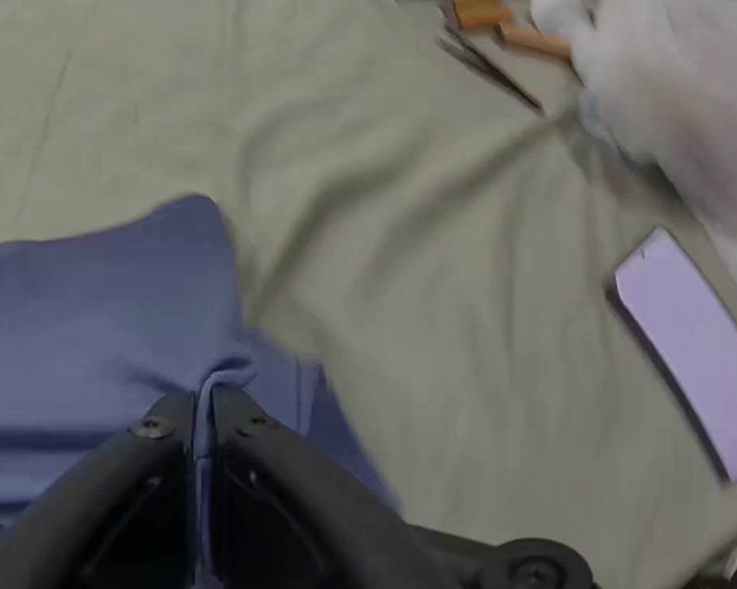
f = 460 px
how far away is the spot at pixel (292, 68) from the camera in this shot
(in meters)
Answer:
0.328 m
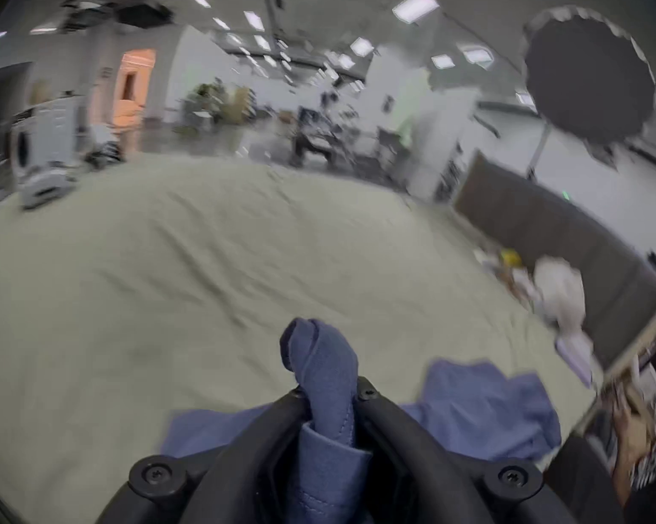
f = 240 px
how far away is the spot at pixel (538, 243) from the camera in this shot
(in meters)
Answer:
0.673 m
